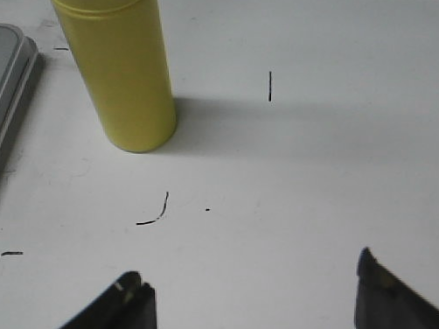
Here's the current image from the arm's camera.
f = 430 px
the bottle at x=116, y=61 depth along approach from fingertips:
7 in
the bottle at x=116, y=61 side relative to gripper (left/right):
left
